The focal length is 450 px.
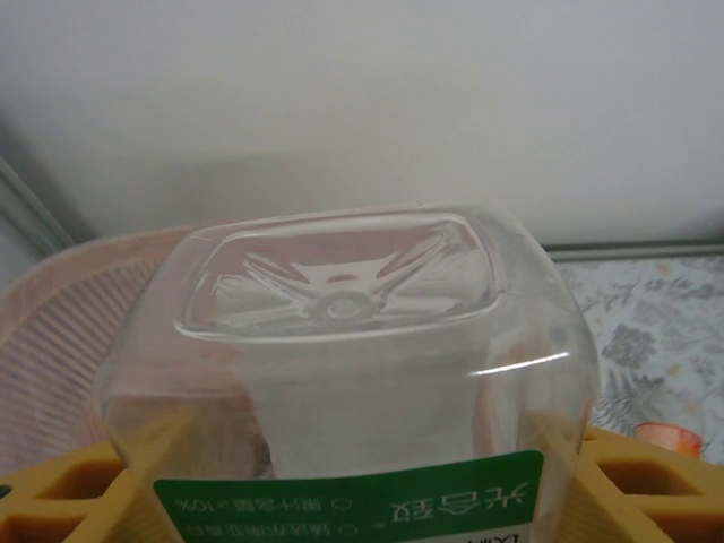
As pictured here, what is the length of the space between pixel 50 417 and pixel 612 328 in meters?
0.59

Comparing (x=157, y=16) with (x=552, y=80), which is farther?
(x=552, y=80)

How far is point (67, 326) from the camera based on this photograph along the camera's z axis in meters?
0.25

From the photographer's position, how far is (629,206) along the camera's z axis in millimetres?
604

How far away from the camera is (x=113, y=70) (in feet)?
1.30

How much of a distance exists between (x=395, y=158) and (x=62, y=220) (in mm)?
418

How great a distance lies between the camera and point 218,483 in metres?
0.04

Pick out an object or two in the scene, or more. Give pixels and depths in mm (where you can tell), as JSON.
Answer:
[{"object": "clear green-labelled bottle", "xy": [352, 341]}, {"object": "green label", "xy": [352, 502], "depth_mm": 42}]

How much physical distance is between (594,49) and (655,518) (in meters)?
0.46

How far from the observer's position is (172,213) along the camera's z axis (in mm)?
561

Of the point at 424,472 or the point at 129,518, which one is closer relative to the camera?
the point at 424,472

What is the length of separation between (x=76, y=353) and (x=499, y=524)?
288 mm

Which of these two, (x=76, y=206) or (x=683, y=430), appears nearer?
(x=683, y=430)

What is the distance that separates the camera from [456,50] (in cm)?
39.7

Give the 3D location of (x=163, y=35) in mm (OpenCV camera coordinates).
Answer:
(-163, -199, 372)

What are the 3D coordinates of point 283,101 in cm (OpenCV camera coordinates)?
(-7.2, -16.6, 43.2)

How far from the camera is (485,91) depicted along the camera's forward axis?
0.43 metres

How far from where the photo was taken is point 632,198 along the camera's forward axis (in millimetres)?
591
